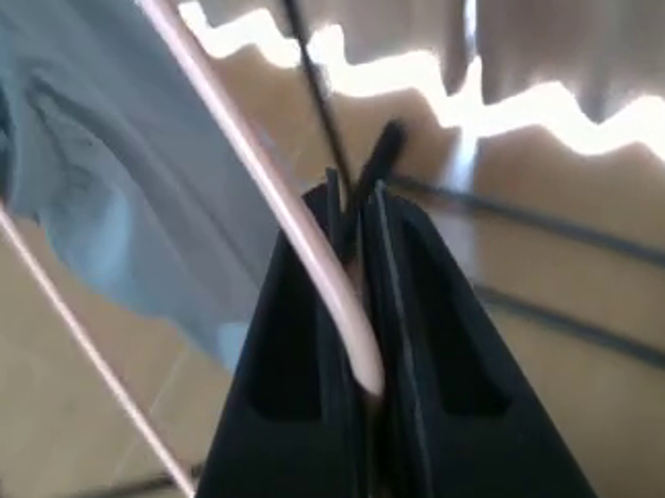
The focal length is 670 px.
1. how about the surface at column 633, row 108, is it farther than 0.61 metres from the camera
yes
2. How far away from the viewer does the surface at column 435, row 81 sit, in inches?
47.1 inches
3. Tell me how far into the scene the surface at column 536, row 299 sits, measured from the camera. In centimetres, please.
102.7 centimetres
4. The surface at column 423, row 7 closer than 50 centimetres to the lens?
no
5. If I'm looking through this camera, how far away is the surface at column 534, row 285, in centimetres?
103.5 centimetres
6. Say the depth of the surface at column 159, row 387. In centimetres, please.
110.7 centimetres
